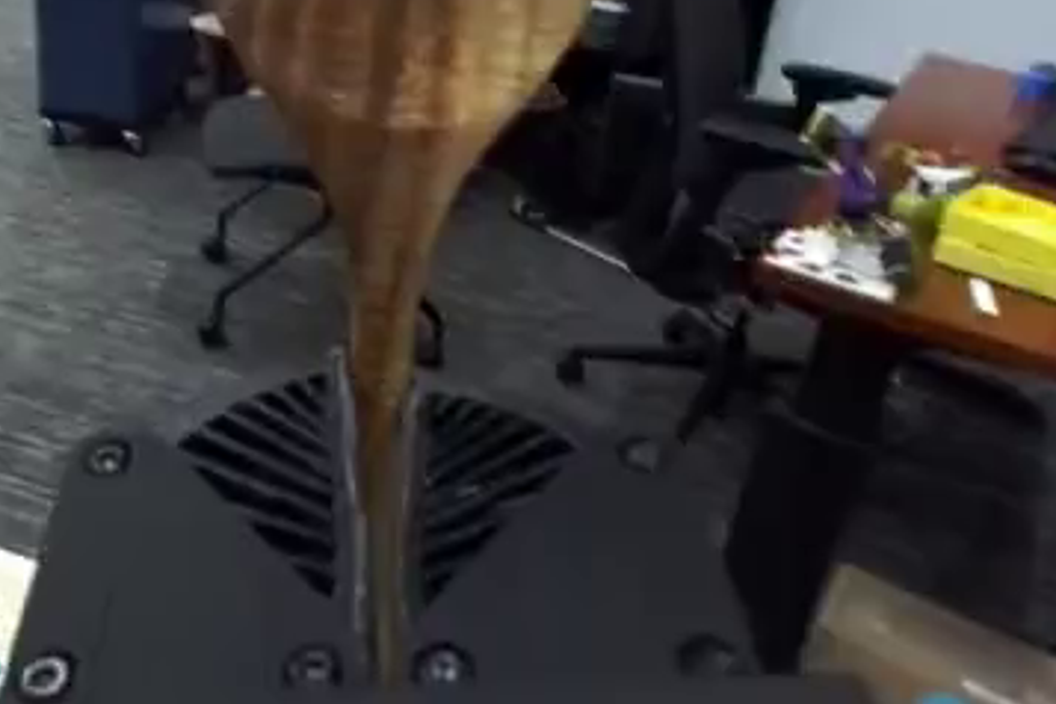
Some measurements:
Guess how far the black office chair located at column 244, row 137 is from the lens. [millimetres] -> 2478 mm
